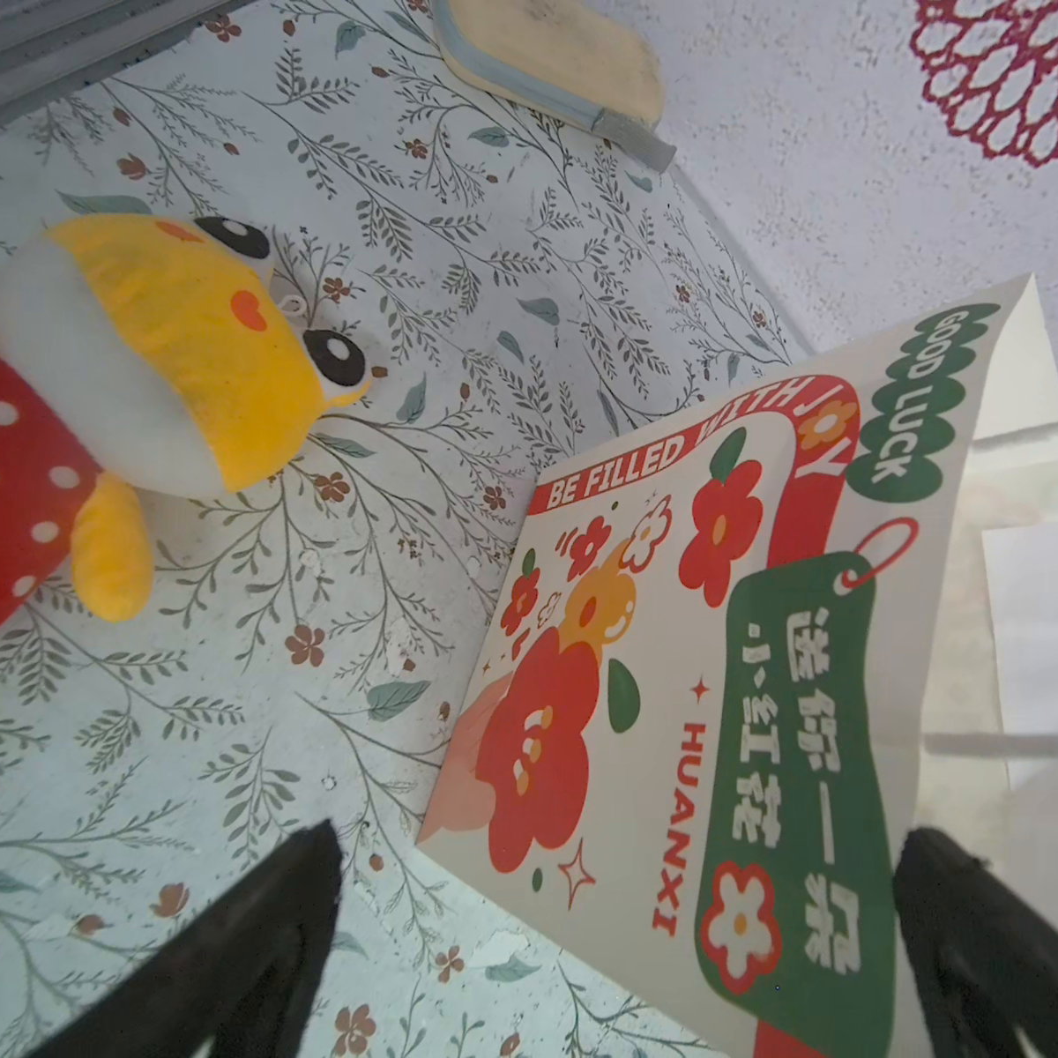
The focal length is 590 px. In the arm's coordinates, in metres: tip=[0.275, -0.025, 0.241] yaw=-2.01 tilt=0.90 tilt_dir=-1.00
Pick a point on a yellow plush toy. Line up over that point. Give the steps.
Yellow plush toy: pixel (151, 380)
Where the gripper would land: (334, 752)
Error right in the picture ≈ -0.085 m
Error up in the picture ≈ 0.125 m
Picture right, in the arm's axes = (cos(yaw), sin(yaw)) = (cos(-2.01), sin(-2.01)) = (-0.425, -0.905)
Picture up, in the arm's axes = (-sin(yaw), cos(yaw)) = (0.905, -0.425)
Move = error right × picture right + error up × picture up = -0.085 × (-0.425, -0.905) + 0.125 × (0.905, -0.425) = (0.149, 0.024) m
Target = tip + move = (0.275, -0.025) + (0.149, 0.024) = (0.424, -0.001) m
Length of the move = √(0.149² + 0.024²) = 0.151 m
Lined up already (within 0.02 m)? 0.151 ≥ 0.02, so no
